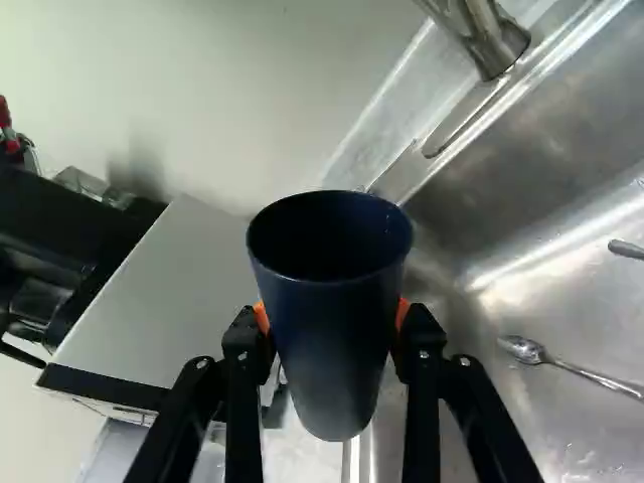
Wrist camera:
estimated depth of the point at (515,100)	255 mm
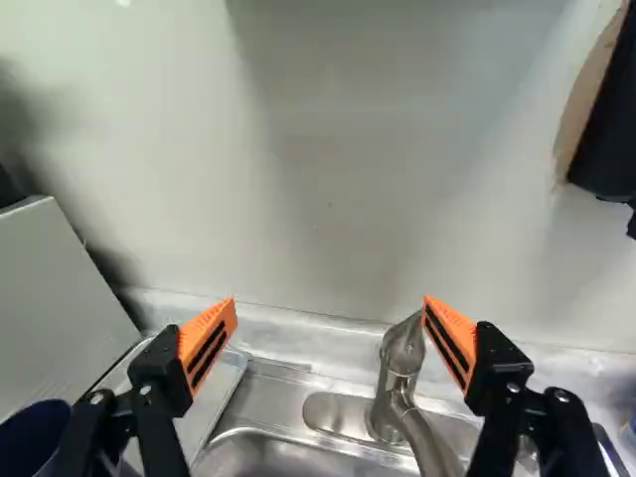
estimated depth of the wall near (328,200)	305 mm
